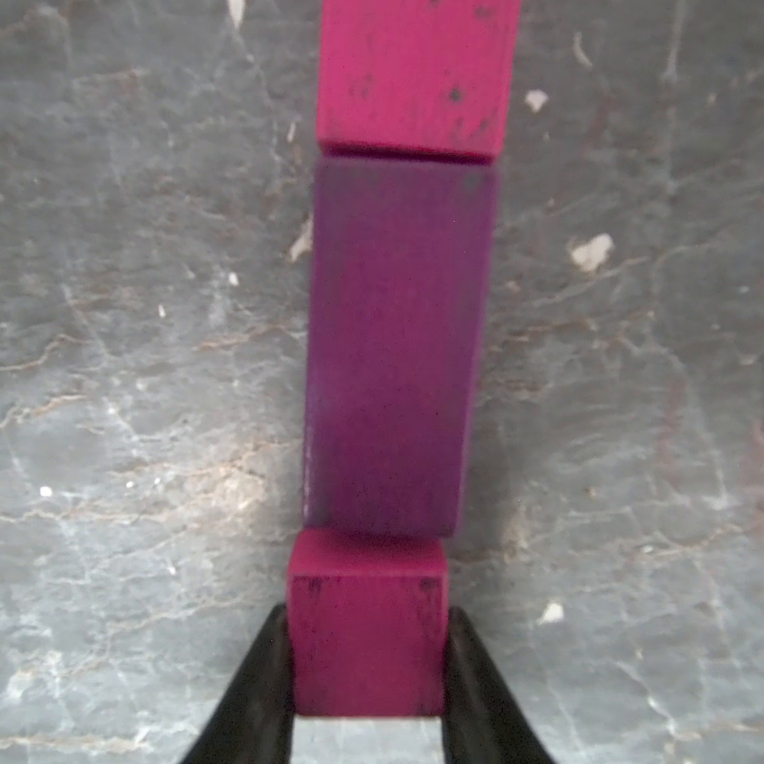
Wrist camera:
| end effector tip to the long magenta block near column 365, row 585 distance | 23 millimetres |
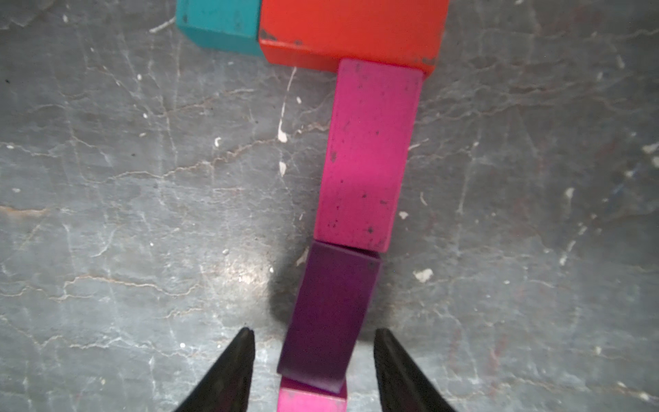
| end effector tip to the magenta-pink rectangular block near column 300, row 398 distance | 28 millimetres |
